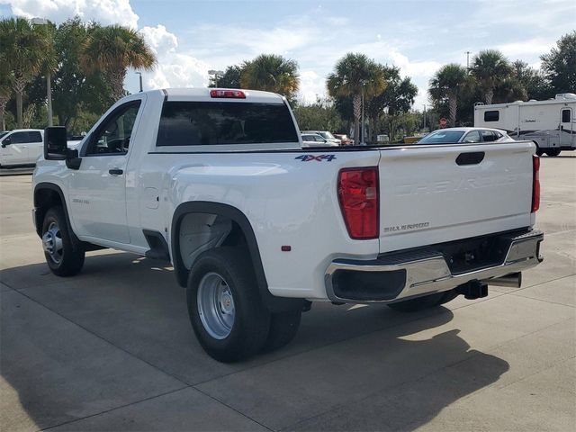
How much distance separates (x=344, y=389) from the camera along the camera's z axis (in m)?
4.26

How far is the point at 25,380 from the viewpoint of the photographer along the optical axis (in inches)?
177

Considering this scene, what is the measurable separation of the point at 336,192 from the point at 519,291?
3822 millimetres

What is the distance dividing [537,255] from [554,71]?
56.2m

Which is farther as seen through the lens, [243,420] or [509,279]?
[509,279]

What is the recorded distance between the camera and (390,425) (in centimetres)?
372

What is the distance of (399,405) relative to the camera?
3980 millimetres

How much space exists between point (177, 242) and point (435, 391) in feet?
7.68

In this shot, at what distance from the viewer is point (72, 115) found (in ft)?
156

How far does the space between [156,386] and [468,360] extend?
2329 mm

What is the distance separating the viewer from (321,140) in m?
30.1

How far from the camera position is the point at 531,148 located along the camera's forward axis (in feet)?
16.2

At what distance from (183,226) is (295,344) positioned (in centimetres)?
135

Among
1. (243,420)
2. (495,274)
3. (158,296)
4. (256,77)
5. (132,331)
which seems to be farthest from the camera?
(256,77)

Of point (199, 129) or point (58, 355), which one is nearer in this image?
point (58, 355)

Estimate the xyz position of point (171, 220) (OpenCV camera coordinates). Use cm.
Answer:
(-97, 4, 521)

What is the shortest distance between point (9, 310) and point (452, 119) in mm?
44659

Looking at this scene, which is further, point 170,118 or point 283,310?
point 170,118

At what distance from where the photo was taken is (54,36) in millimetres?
43094

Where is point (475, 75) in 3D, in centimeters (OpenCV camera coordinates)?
(1380, -1036, 4606)

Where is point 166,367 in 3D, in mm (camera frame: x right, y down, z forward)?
(-916, 1139, 4703)

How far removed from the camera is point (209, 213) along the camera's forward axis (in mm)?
4742

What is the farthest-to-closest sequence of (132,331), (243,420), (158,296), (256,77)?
(256,77) → (158,296) → (132,331) → (243,420)
